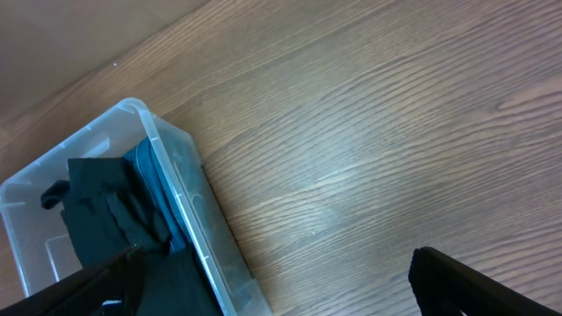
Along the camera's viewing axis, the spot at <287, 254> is 0.438 metres out.
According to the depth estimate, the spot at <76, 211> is 0.412 metres from the camera.
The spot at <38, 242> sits 0.427 metres from the camera.
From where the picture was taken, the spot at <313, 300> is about 0.422 metres away.
